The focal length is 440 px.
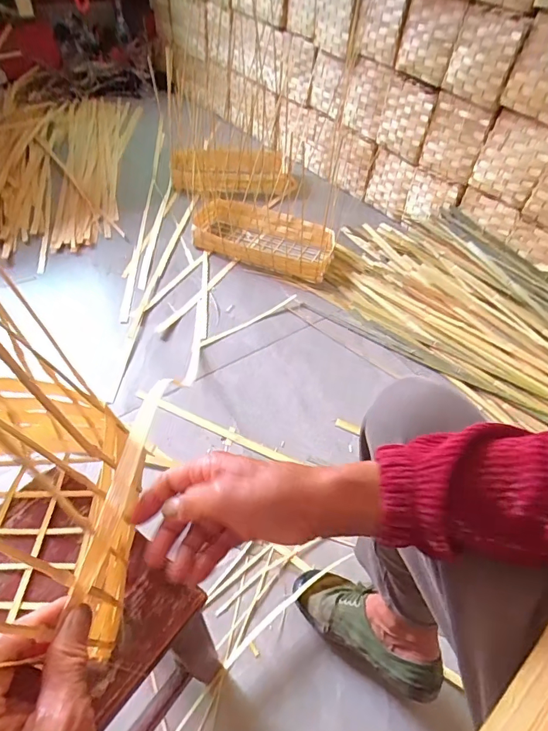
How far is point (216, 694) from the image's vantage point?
63.0 cm

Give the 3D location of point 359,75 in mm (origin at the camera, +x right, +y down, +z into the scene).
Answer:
(280, -952, 1457)

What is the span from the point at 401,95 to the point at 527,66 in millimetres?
383

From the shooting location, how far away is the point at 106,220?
4.741 feet

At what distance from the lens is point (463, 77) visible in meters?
1.16

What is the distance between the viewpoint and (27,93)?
2.18m

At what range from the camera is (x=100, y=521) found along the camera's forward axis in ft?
1.03

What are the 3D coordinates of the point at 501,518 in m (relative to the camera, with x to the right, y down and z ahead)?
(0.147, 0.099, 0.286)

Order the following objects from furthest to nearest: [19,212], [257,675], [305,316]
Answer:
[19,212] → [305,316] → [257,675]

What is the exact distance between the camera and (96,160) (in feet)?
5.52

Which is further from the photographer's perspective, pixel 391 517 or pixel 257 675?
pixel 257 675

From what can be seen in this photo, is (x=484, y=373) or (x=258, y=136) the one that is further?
(x=258, y=136)

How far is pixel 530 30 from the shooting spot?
1.01 m

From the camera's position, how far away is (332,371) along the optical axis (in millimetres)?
1068

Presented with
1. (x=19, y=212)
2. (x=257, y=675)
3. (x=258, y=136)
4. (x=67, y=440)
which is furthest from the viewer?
(x=258, y=136)

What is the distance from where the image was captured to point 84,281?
1.27 metres

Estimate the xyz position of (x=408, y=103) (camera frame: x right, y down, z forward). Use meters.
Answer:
(0.402, -0.778, 1.318)

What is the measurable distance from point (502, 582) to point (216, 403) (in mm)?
724

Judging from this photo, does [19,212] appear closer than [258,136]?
Yes

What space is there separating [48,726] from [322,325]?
1016mm

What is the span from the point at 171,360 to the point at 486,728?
933 mm

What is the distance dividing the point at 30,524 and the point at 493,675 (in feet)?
1.30

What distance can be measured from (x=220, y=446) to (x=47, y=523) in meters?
0.52
